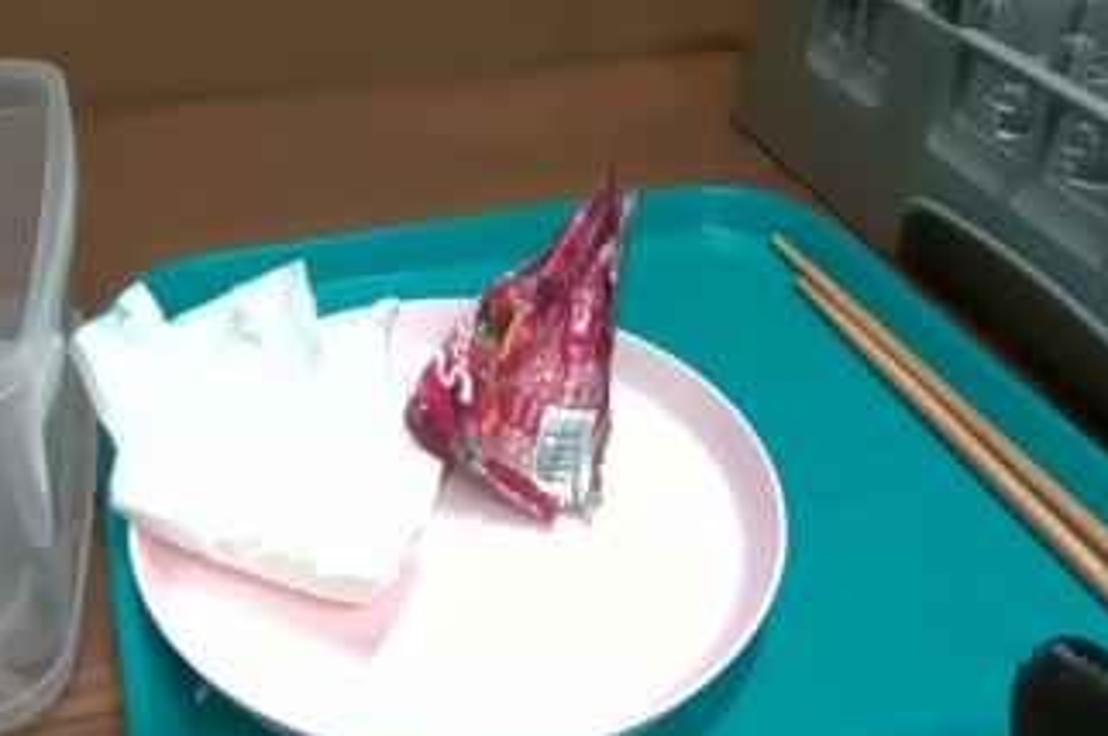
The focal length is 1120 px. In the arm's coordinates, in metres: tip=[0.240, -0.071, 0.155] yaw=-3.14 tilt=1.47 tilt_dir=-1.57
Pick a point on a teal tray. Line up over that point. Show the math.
Teal tray: pixel (851, 710)
Spot straight below the gripper: below the image
Offset right in the image: about 0.103 m
Offset up in the image: about 0.124 m
Image right, in the arm's axes = (cos(yaw), sin(yaw)) = (cos(-3.14), sin(-3.14)) = (-1.000, -0.002)
Image up, in the arm's axes = (-sin(yaw), cos(yaw)) = (0.002, -1.000)
Move = offset right * image right + offset up * image up = 0.103 * (-1.000, -0.002) + 0.124 * (0.002, -1.000) = (-0.103, -0.124) m
Target = tip + move = (0.240, -0.071) + (-0.103, -0.124) = (0.137, -0.195) m
Distance to move = sqrt((-0.103)^2 + (-0.124)^2) = 0.161 m
Lined up to begin with (within 0.02 m)? 0.161 >= 0.02, so no
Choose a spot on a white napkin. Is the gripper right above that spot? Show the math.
White napkin: pixel (280, 476)
Spot straight below the gripper: below the image
Offset right in the image: about -0.050 m
Offset up in the image: about 0.169 m
Image right, in the arm's axes = (cos(yaw), sin(yaw)) = (cos(-3.14), sin(-3.14)) = (-1.000, -0.002)
Image up, in the arm's axes = (-sin(yaw), cos(yaw)) = (0.002, -1.000)
Move = offset right * image right + offset up * image up = -0.050 * (-1.000, -0.002) + 0.169 * (0.002, -1.000) = (0.050, -0.169) m
Target = tip + move = (0.240, -0.071) + (0.050, -0.169) = (0.290, -0.240) m
Distance to move = sqrt(0.050^2 + (-0.169)^2) = 0.176 m
Lined up (within 0.02 m)? 0.176 >= 0.02, so no
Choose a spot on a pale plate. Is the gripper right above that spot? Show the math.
Pale plate: pixel (545, 631)
Spot straight below the gripper: below the image
Offset right in the image: about 0.024 m
Offset up in the image: about 0.145 m
Image right, in the arm's axes = (cos(yaw), sin(yaw)) = (cos(-3.14), sin(-3.14)) = (-1.000, -0.002)
Image up, in the arm's axes = (-sin(yaw), cos(yaw)) = (0.002, -1.000)
Move = offset right * image right + offset up * image up = 0.024 * (-1.000, -0.002) + 0.145 * (0.002, -1.000) = (-0.024, -0.145) m
Target = tip + move = (0.240, -0.071) + (-0.024, -0.145) = (0.216, -0.216) m
Distance to move = sqrt((-0.024)^2 + (-0.145)^2) = 0.147 m
Lined up (within 0.02 m)? 0.147 >= 0.02, so no
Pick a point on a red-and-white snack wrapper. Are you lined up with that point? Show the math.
Red-and-white snack wrapper: pixel (507, 410)
Spot straight below the gripper: below the image
Offset right in the image: about 0.012 m
Offset up in the image: about 0.207 m
Image right, in the arm's axes = (cos(yaw), sin(yaw)) = (cos(-3.14), sin(-3.14)) = (-1.000, -0.002)
Image up, in the arm's axes = (-sin(yaw), cos(yaw)) = (0.002, -1.000)
Move = offset right * image right + offset up * image up = 0.012 * (-1.000, -0.002) + 0.207 * (0.002, -1.000) = (-0.012, -0.207) m
Target = tip + move = (0.240, -0.071) + (-0.012, -0.207) = (0.228, -0.278) m
Distance to move = sqrt((-0.012)^2 + (-0.207)^2) = 0.207 m
Lined up (within 0.02 m)? 0.207 >= 0.02, so no
